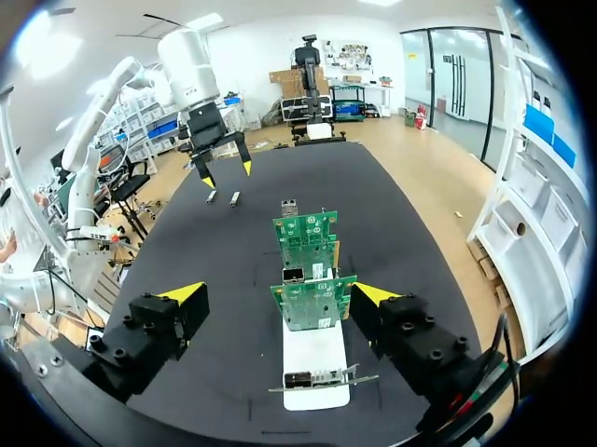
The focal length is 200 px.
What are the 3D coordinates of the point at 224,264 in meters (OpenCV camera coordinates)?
(-0.114, 0.090, 0.346)

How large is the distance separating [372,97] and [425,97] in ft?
4.077

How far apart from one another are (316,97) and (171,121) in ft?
9.759

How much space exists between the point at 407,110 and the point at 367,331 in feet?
13.920

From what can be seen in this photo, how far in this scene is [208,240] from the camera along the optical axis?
1.310 feet

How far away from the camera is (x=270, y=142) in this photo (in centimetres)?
275.2

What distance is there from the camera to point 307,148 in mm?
694

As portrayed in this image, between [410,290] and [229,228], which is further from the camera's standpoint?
[229,228]

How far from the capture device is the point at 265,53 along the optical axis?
2.642 meters

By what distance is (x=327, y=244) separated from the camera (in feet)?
0.727

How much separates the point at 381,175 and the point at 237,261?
0.432m

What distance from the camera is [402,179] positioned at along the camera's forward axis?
1716mm

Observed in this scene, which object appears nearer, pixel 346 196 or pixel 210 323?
pixel 210 323

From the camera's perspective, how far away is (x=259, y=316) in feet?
0.859

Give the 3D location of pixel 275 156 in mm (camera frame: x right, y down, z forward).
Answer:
(-36, -210, 669)

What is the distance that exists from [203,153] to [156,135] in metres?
4.144

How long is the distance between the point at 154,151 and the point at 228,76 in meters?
2.518

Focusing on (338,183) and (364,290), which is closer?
(364,290)

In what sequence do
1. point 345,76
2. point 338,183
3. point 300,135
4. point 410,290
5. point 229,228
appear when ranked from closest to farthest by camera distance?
point 410,290 < point 229,228 < point 338,183 < point 300,135 < point 345,76

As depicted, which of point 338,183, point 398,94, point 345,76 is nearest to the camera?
point 338,183

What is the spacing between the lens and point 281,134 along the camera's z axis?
9.827ft

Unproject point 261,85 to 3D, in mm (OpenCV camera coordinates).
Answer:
(-450, -2452, 3052)

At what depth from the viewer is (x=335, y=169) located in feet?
1.812
